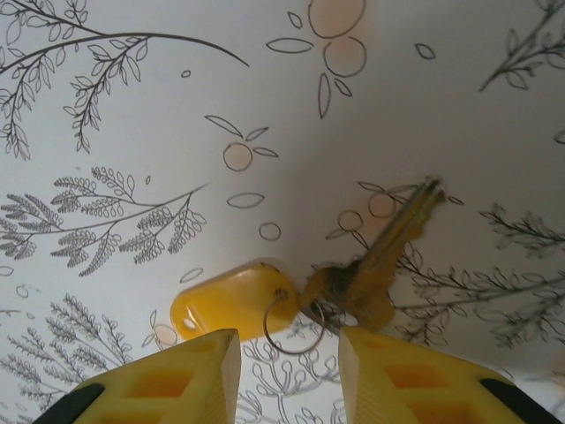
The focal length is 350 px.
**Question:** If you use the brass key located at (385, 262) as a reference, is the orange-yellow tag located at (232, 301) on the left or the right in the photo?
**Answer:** left

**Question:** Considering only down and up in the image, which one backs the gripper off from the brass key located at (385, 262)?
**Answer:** down

